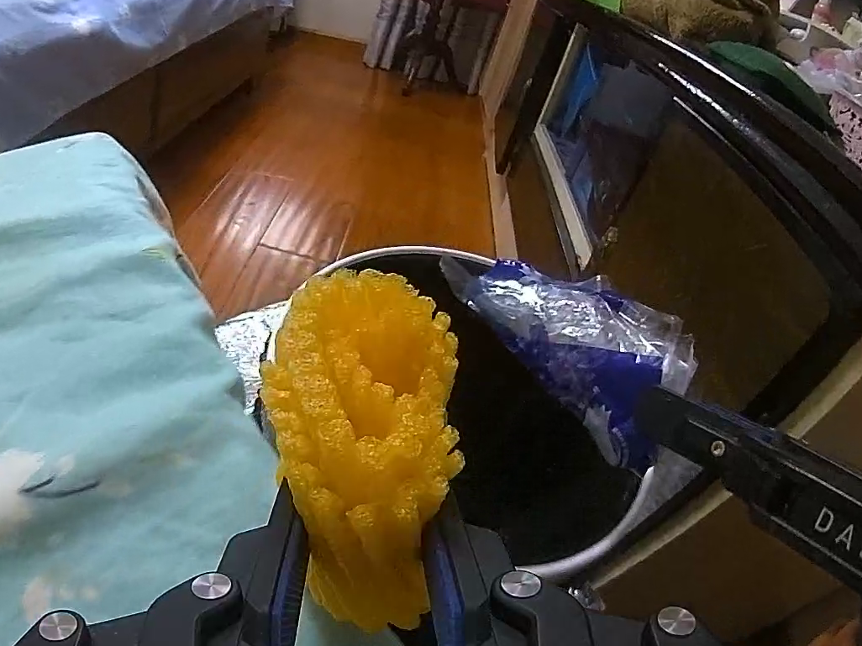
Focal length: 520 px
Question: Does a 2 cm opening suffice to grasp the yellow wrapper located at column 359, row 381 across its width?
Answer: No

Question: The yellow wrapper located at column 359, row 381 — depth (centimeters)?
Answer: 10.1 cm

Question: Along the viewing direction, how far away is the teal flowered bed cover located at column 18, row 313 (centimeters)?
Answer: 18.6 cm

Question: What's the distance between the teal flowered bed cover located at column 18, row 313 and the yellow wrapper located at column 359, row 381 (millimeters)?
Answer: 171 mm

